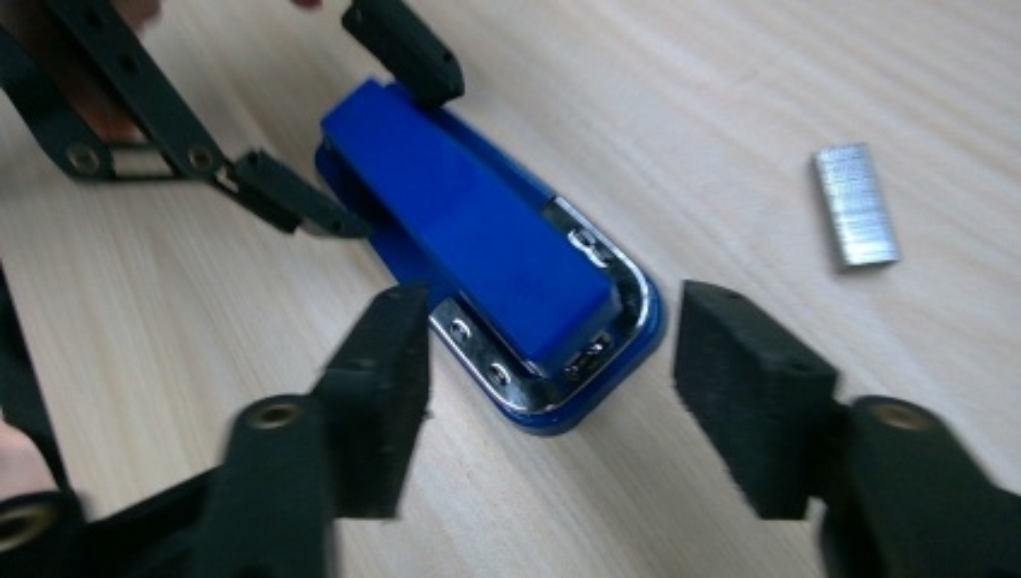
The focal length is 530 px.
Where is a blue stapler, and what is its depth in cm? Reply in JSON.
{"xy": [547, 309], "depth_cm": 10.5}
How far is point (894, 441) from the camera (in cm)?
6.1
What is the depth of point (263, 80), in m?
0.226
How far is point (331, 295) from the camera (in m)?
0.184
